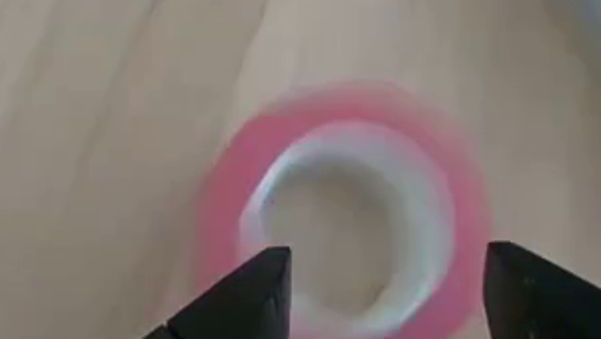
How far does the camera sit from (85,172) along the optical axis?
148mm

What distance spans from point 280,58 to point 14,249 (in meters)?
0.077

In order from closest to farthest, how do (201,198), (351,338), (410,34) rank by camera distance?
1. (351,338)
2. (201,198)
3. (410,34)

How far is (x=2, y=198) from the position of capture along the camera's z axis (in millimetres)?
143

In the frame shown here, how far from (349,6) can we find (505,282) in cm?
9.8

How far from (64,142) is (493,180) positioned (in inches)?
4.25

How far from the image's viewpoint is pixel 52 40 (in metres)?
0.152

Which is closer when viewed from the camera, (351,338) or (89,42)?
(351,338)

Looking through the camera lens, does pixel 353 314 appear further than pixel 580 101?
No

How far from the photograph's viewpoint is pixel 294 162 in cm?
14.5

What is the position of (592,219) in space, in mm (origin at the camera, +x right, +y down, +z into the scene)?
(80, 14, 171)

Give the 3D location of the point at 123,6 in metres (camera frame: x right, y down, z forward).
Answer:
(-0.044, -0.040, 0.157)

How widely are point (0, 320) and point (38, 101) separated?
0.162 ft

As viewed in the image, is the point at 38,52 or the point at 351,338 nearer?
the point at 351,338

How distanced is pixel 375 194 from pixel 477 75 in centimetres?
4.7

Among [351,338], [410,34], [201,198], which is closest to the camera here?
[351,338]

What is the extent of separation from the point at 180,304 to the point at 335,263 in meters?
0.038

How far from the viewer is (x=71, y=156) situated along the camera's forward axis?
148 mm

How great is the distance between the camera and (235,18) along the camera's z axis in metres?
0.162

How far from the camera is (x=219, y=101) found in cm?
15.7

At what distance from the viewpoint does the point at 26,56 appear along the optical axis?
0.493 ft

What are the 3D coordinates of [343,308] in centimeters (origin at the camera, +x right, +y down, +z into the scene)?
(1.1, 3.3, 15.3)

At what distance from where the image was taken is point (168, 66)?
15.6 cm
